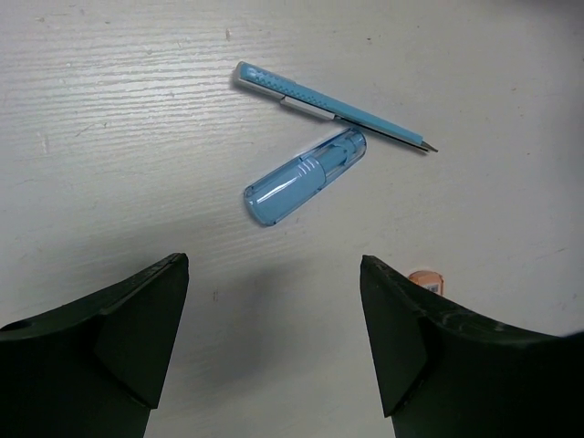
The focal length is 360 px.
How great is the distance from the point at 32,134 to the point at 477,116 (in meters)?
0.284

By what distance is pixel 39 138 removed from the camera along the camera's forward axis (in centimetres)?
17.9

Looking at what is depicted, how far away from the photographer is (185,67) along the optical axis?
0.641 ft

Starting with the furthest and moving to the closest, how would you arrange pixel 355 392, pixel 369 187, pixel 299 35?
pixel 355 392 > pixel 369 187 > pixel 299 35

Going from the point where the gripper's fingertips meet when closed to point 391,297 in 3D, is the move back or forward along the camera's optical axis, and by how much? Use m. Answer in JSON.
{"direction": "back", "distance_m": 0.047}

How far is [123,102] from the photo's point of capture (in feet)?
0.618

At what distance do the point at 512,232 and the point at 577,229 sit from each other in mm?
77

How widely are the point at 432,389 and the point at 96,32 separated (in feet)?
0.692

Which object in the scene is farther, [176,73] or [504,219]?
[504,219]

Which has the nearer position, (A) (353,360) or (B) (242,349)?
(B) (242,349)

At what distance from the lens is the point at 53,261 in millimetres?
188

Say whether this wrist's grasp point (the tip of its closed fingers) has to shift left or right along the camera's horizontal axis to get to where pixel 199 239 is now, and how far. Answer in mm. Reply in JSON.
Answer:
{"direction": "left", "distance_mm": 45}

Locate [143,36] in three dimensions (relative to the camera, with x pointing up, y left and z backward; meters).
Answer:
(0.098, 0.074, -0.187)

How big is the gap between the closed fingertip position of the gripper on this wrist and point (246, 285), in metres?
0.081

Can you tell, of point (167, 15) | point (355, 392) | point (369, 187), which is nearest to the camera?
point (167, 15)

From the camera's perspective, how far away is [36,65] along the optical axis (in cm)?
17.4

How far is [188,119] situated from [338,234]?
11.8 centimetres

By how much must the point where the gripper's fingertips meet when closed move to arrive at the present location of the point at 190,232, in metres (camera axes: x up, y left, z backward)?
(0.011, 0.050, -0.059)

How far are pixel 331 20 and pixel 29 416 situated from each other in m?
0.233

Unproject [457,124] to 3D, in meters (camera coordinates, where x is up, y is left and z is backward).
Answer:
(0.071, -0.125, -0.258)

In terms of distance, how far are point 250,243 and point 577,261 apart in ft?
0.997

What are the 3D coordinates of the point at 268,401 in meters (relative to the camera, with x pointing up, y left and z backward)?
(-0.121, 0.011, -0.242)

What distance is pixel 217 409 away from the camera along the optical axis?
231 millimetres

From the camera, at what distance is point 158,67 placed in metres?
0.191

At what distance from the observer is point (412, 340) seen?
0.086 metres

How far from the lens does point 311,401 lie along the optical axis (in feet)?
0.830
